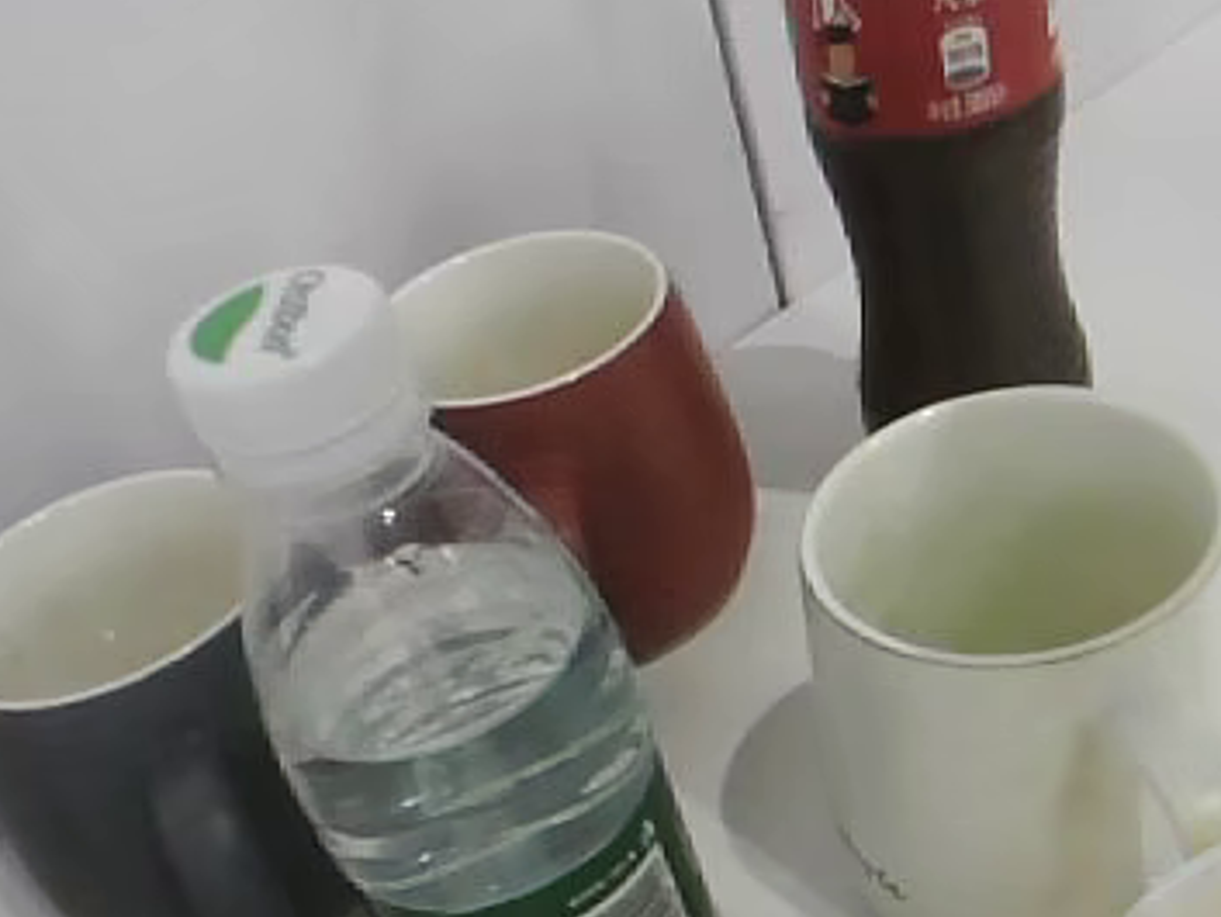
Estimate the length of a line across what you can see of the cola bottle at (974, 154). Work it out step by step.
Physical size ≈ 5.4 cm
Edges: (826, 182), (1061, 139)
Size in the image = √((1061 − 826)² + (182 − 139)²) = 239 px
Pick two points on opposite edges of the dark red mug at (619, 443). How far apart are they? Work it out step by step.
Physical size ≈ 10.7 cm
Edges: (482, 247), (728, 598)
Size in the image = √((728 − 482)² + (598 − 247)²) = 429 px
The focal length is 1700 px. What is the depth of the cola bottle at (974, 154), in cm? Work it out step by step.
Depth = focal length × physical size / size in the image = 1700 × 5.4 / 239 = 38.4 cm
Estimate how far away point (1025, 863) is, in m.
0.31
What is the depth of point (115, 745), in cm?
32.2
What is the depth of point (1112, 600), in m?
0.34
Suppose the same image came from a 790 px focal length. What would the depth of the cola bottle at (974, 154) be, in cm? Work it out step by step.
Depth = focal length × physical size / size in the image = 790 × 5.4 / 239 = 17.8 cm
